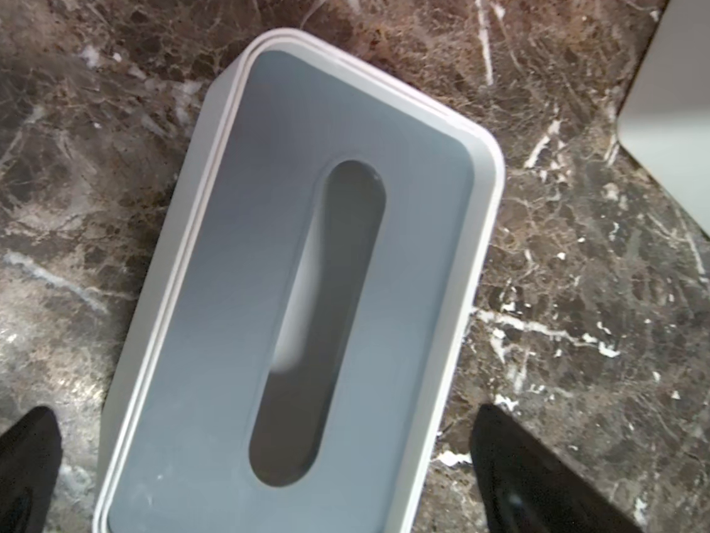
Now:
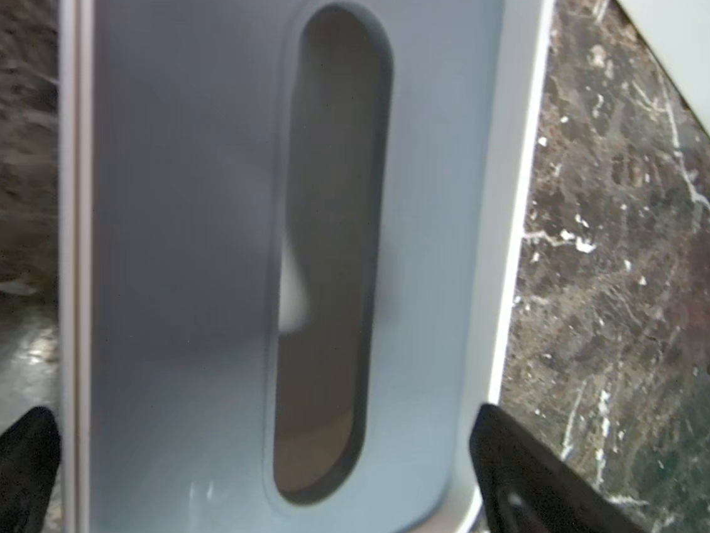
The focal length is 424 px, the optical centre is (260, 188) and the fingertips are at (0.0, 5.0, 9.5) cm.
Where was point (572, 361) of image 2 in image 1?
[601, 459]
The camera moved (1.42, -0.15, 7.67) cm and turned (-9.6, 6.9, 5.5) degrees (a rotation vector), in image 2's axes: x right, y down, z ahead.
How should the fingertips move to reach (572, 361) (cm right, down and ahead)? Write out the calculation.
Same point in image 1: (601, 459)
Lens distortion: small
Corrected for the turn = (601, 459) rotated by (9.6, -6.9, -5.5) degrees = (520, 326)
Parallax in x = 520 - 572 = -52 px
Pixels from centre = 520 - 260 = 260 px
Depth = (focal length × move right - pixels from centre × move ahead) / parallax = (424 × 1.42 - 260 × 7.67) / (-52) = (602.08 - 1994.2) / (-52) = -1392.12 / (-52) = 26.8 cm
Right of the camera ≈ 19.9 cm
Down from the camera ≈ 10.3 cm
Offset = (right, down, depth) - fingertips = (19.9, 10.3, 26.8) - (0.0, 5.0, 9.5) = (19.9, 5.3, 17.3) cm
Between the fingers? no
